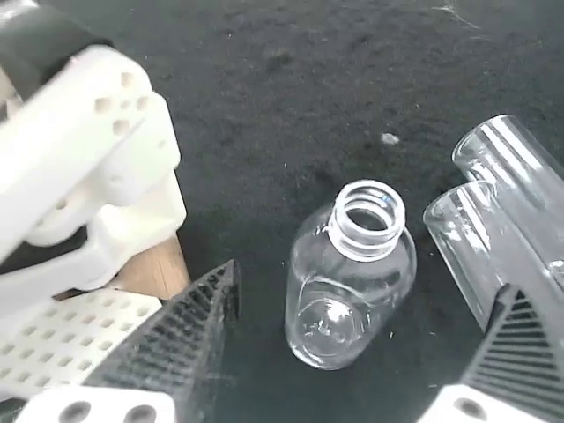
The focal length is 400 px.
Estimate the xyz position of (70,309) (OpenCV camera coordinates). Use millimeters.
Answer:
(-99, 49, 193)

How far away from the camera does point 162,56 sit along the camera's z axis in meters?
0.298

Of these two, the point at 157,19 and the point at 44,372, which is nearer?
the point at 44,372

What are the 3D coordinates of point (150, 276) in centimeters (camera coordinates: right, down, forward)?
(-6.3, 3.4, 20.0)

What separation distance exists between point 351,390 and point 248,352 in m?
0.051

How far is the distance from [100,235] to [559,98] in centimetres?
31.3

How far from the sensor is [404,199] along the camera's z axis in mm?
239

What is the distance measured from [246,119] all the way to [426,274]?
0.149m

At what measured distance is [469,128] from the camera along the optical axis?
0.270 m

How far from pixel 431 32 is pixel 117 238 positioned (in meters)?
0.286

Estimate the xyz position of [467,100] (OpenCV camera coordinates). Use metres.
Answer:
(0.134, -0.076, 0.283)

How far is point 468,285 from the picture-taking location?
7.81 inches

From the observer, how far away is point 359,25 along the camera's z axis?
32.4cm

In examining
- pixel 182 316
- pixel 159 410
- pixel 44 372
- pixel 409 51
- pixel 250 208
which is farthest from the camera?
pixel 409 51

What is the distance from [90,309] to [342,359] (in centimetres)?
12.1

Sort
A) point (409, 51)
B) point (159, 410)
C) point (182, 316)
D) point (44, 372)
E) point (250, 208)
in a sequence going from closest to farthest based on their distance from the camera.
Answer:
point (159, 410) < point (182, 316) < point (44, 372) < point (250, 208) < point (409, 51)

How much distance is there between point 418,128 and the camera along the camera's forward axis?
10.57 inches

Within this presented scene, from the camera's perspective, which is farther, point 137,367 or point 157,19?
point 157,19

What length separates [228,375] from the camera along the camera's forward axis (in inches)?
7.38

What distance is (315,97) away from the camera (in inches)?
11.07

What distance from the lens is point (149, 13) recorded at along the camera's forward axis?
32.4cm

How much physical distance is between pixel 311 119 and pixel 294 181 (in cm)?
5.2

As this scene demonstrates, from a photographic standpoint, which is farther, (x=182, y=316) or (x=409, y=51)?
(x=409, y=51)
